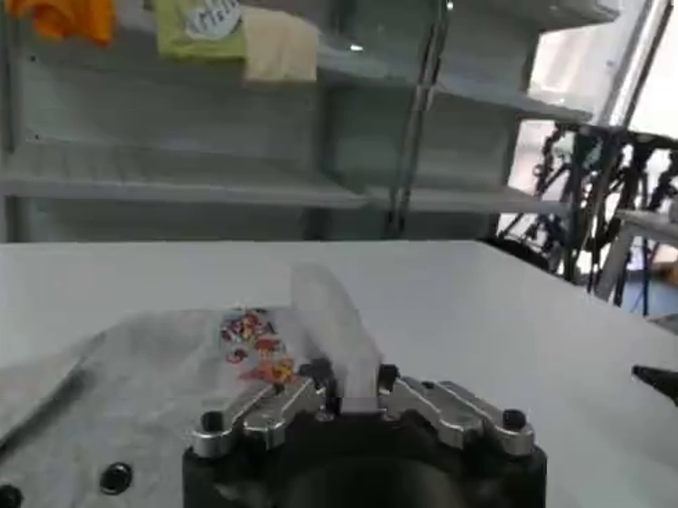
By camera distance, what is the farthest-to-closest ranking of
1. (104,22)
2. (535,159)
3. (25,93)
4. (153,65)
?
1. (535,159)
2. (153,65)
3. (25,93)
4. (104,22)

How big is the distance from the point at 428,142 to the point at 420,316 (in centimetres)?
150.6

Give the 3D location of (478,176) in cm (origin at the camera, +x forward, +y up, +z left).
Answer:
(209.1, 35.2, -62.8)

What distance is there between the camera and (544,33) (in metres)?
2.023

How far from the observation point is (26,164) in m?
1.018

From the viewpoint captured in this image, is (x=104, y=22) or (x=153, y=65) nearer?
(x=104, y=22)

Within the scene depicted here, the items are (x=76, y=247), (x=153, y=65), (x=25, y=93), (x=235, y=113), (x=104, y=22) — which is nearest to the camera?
(x=76, y=247)

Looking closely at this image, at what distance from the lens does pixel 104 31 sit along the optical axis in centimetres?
88.1

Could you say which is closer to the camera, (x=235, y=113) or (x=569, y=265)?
(x=235, y=113)

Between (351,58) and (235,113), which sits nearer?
(351,58)

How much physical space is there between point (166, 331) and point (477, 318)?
1.119ft

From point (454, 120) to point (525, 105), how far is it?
329mm

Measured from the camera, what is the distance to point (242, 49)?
1026 millimetres

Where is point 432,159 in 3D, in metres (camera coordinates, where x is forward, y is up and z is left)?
(1.930, 0.395, -0.390)

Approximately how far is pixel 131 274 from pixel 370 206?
968 mm

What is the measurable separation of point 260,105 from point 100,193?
670 mm

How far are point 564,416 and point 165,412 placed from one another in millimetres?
310

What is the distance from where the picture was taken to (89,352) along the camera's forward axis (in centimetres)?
32.7

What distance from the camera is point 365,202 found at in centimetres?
135.5

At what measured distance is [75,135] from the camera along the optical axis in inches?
49.74

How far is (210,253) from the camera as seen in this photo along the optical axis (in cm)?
56.5

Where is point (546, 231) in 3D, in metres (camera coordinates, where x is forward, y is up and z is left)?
(2.294, 0.112, -1.023)

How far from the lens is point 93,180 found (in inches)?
39.36
